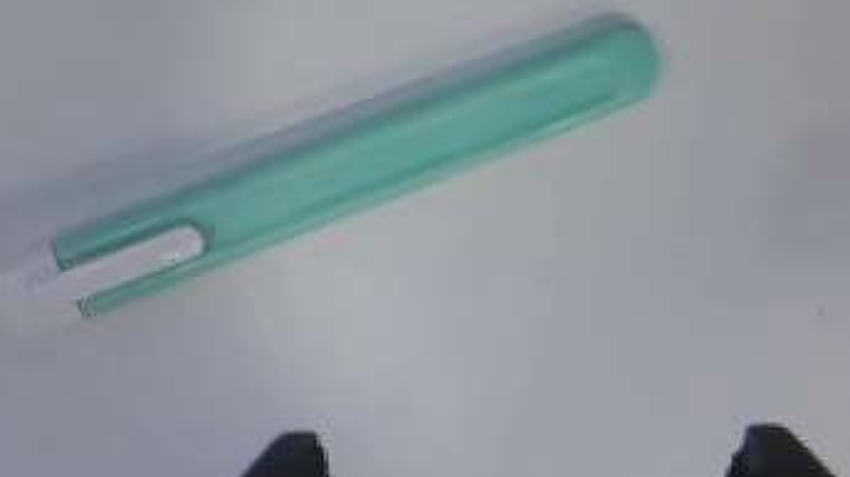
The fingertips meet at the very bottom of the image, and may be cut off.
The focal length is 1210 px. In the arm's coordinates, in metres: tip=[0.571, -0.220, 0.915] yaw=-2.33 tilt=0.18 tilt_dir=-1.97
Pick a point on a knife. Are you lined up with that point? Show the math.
Knife: pixel (337, 166)
Where the gripper would land: (407, 132)
Error right in the picture ≈ -0.014 m
Error up in the picture ≈ -0.006 m
Picture right, in the arm's axes = (cos(yaw), sin(yaw)) = (cos(-2.33), sin(-2.33)) = (-0.688, -0.725)
Picture up, in the arm's axes = (-sin(yaw), cos(yaw)) = (0.725, -0.688)
Move = error right × picture right + error up × picture up = -0.014 × (-0.688, -0.725) + (-0.006) × (0.725, -0.688) = (0.005, 0.014) m
New position = tip + move = (0.571, -0.220) + (0.005, 0.014) = (0.576, -0.206) m
Length of the move = √(0.005² + 0.014²) = 0.015 m
Lined up (within 0.02 m)? 0.015 < 0.02, so yes
